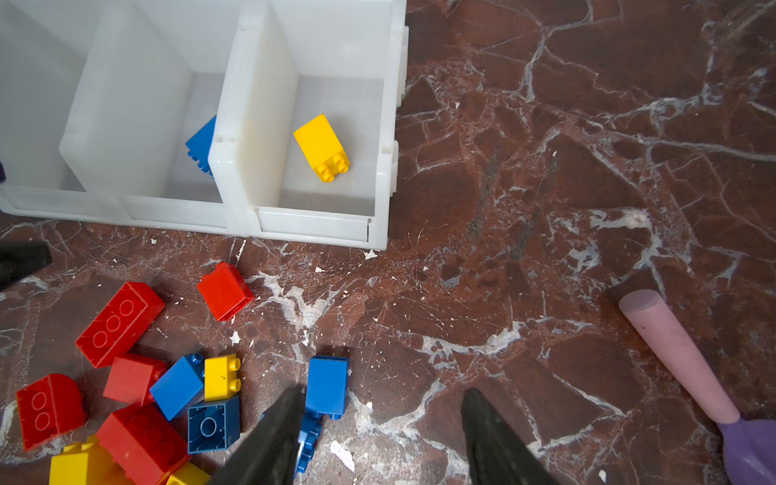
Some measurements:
compared to the yellow lego @ x=316, y=138, the blue lego @ x=179, y=389 is more to the left in this shot.
The yellow lego @ x=316, y=138, when compared with the red lego @ x=111, y=334 in the photo, sits on the right.
The yellow lego @ x=316, y=138 is the target; the vertical direction the red lego @ x=111, y=334 needs to travel in the image is up.
